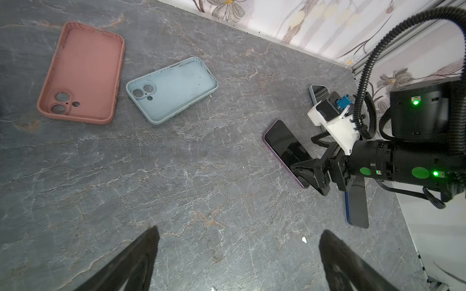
1. Coming at the purple-edged phone at (280, 141) from the side nearest the gripper: is that from the left or right in the image?
left
2. Scanning the picture right to left like Arabic text, which would you reach first, the purple-edged phone at (280, 141) or the black phone at (356, 202)?
the black phone
3. To approach the black phone at (356, 202) from its side facing away from the gripper, should you come in from the right or left, in the camera's view?
right
